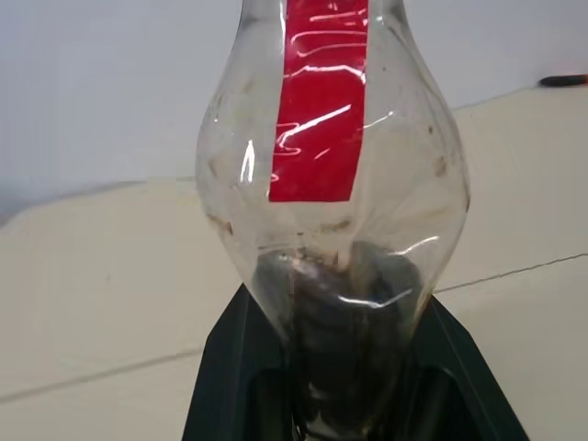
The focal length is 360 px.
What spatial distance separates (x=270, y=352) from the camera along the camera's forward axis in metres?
0.062

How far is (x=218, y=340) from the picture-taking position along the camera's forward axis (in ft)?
0.216

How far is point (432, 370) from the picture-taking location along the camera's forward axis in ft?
0.204

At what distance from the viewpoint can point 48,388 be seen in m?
0.222

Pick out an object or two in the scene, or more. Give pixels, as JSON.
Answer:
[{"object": "little dark drink", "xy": [341, 318]}]

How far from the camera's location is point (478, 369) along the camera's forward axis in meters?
0.063

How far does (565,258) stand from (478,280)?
0.204 feet

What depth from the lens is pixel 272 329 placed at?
66 millimetres

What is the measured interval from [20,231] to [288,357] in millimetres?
530

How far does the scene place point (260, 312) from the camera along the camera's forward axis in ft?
0.226

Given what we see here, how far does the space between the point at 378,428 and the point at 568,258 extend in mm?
233

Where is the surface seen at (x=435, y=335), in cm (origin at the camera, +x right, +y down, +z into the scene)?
(2.7, 2.2, 6.8)

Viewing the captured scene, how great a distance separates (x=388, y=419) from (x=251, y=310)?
33 millimetres

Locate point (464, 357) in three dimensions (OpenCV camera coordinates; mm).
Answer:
(31, 24, 64)

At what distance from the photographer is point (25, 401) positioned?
0.216 m
